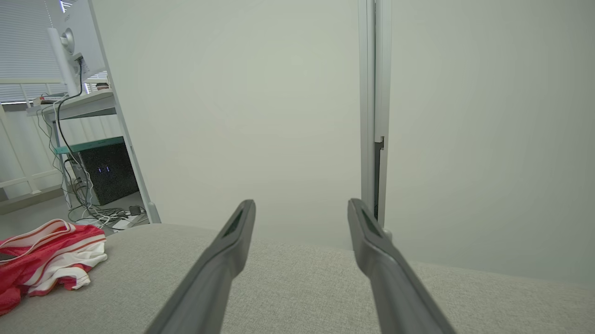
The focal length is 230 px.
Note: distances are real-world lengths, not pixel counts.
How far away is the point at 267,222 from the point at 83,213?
175.8 cm

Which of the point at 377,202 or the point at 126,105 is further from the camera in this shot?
the point at 126,105

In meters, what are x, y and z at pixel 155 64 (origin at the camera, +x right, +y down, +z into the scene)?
(-0.481, -0.416, 0.772)

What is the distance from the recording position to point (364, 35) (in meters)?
0.508

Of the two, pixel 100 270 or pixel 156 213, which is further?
pixel 156 213

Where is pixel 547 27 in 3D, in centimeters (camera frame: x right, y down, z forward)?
(45.1, -28.6, 37.8)

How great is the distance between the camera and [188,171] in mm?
888

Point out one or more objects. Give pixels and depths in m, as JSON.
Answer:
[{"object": "grey post", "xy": [374, 116], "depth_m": 0.563}, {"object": "garment", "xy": [47, 259], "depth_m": 0.322}]

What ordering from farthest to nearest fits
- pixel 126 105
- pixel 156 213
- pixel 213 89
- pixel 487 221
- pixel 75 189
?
pixel 75 189
pixel 156 213
pixel 126 105
pixel 213 89
pixel 487 221

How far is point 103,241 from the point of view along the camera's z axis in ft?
1.370

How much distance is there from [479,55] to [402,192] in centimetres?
32.3

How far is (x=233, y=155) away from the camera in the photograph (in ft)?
2.532

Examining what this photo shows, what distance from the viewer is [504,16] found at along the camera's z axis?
0.399 meters

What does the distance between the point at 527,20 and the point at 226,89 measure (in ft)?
2.321

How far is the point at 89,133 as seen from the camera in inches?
99.63

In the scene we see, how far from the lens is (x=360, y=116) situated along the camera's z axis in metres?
0.569

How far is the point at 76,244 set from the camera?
362 mm

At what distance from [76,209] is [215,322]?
250.9 cm
